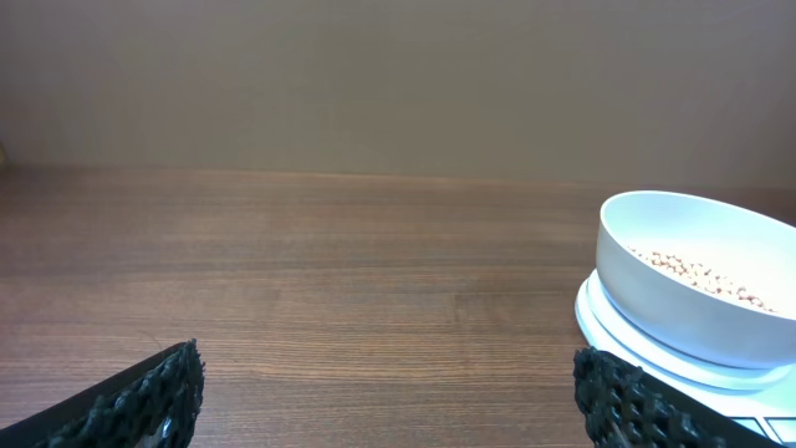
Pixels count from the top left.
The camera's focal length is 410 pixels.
Centering the tool tip on the white bowl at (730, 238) calls for a sideways translation of 29.0 cm right.
Only counting the approach direction, the scale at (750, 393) is forward of the fingertip plane by 12.3 cm.
To be aimed dead at the scale, I should move in my camera view down.
In the pointing direction, the distance still to close between the jaws and the white bowl is 23.8 cm.
The sideways correction needed to align the end effector with the scale is 23.9 cm right.
